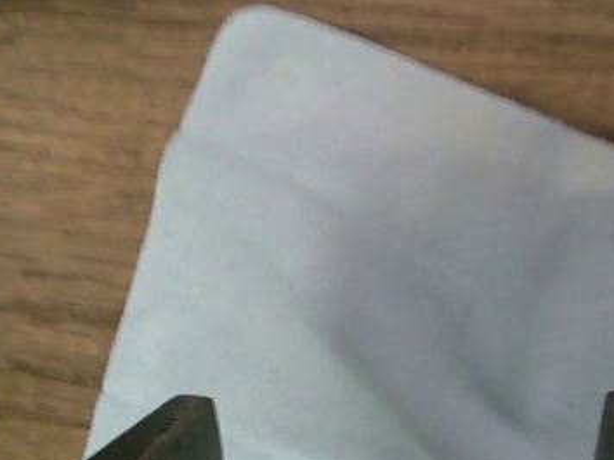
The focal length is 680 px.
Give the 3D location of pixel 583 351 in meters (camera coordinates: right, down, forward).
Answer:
(0.050, 0.022, 0.117)

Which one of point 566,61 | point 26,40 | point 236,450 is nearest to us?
point 566,61

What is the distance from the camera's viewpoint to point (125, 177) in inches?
5.96

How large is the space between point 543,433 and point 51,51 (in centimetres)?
13.2

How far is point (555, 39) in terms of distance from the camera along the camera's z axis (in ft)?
0.392

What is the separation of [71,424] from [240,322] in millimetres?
45

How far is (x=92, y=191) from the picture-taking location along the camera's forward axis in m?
0.154

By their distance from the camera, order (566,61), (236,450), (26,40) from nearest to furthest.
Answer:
(566,61) → (236,450) → (26,40)

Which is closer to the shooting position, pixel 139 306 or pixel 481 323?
pixel 481 323

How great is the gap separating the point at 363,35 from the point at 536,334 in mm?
67

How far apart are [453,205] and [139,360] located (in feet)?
0.242

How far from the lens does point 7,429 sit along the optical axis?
161mm

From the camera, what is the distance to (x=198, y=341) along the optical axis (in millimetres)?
145

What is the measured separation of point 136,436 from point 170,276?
0.065 metres

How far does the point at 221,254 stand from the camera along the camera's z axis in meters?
0.143

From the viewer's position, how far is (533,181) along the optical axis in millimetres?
121

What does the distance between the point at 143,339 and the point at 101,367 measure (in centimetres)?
1.2

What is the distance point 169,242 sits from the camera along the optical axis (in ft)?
0.484

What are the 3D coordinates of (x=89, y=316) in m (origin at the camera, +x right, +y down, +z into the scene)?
(-0.046, 0.018, 0.154)

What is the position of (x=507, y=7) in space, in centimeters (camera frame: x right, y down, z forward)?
(3.8, -4.2, 12.3)

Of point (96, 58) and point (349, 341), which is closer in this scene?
point (349, 341)

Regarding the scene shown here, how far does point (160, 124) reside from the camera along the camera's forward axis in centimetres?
14.9

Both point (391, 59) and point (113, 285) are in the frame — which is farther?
point (113, 285)
